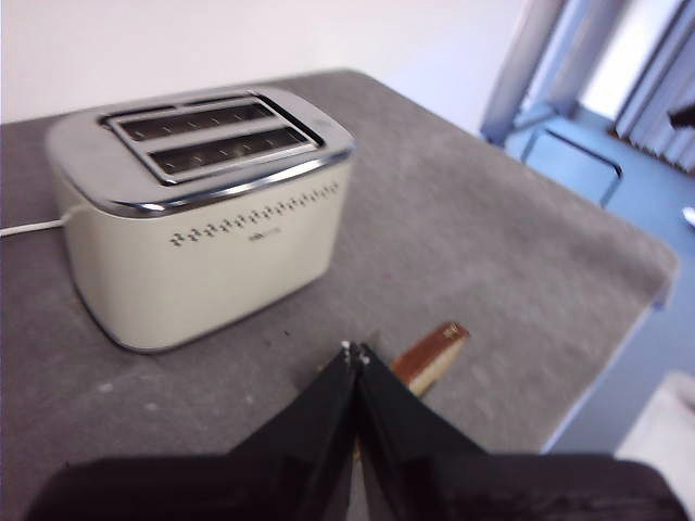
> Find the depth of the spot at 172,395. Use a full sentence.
In this image, the depth of the spot at 172,395 is roughly 43.9 centimetres.
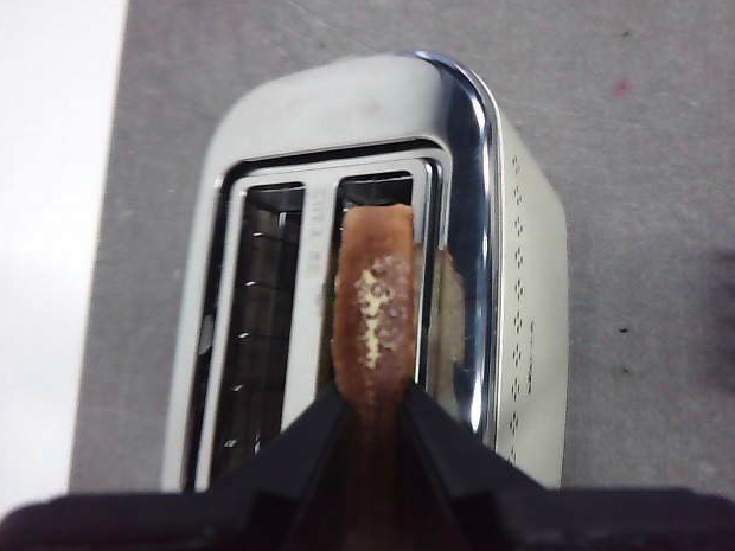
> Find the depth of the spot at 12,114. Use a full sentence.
In this image, the depth of the spot at 12,114 is roughly 54.0 centimetres.
